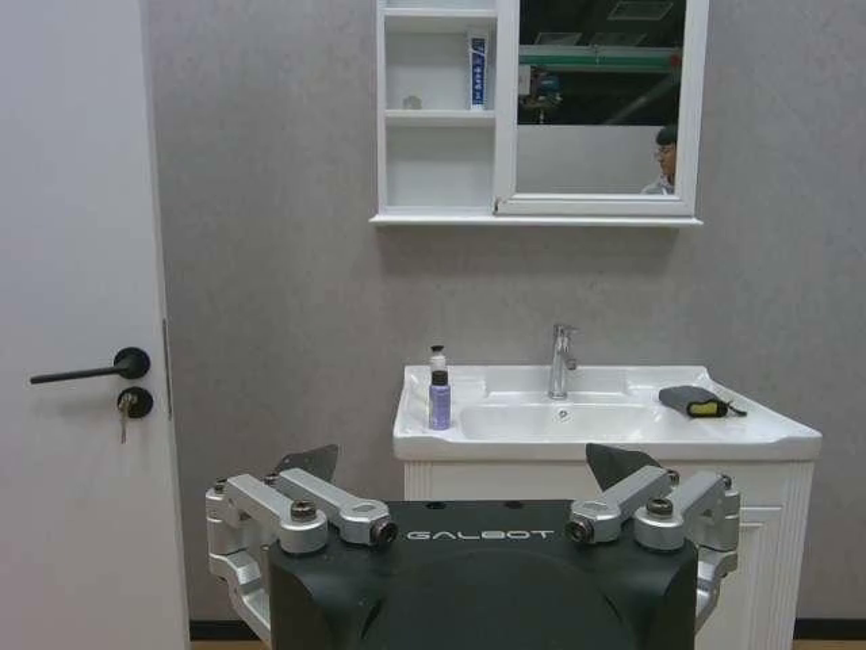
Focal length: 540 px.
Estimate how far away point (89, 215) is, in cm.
81.1
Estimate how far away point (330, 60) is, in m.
1.314
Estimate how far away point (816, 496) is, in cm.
149.2
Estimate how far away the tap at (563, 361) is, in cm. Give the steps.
True span: about 19.1 cm
Opposite edges: (560, 398), (567, 325)
Apparent span = sqrt((567 - 560)^2 + (398 - 325)^2) = 73 px
Depth = focal length * true span / apparent span = 540 * 19.1 / 73 = 141.3 cm
